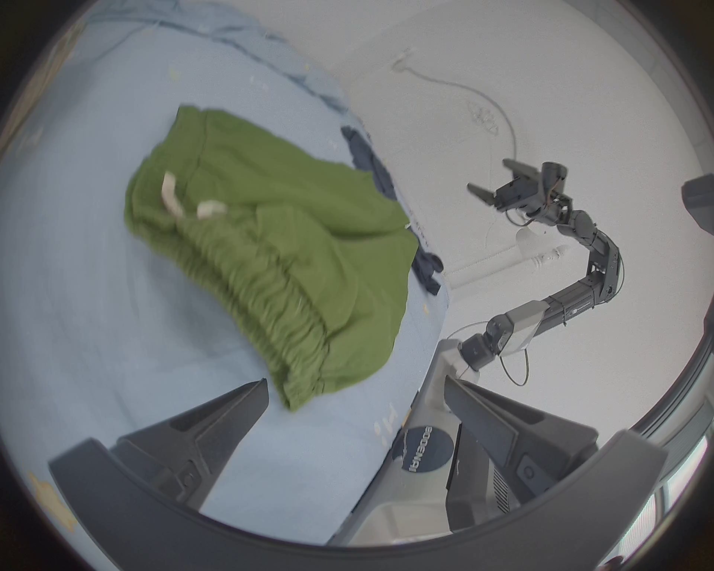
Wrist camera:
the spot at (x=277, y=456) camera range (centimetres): 9.9
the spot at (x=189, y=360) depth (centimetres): 8.6
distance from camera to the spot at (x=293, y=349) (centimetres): 9.3
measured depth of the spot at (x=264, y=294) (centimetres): 8.4
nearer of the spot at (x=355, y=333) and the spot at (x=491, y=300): spot at (x=355, y=333)
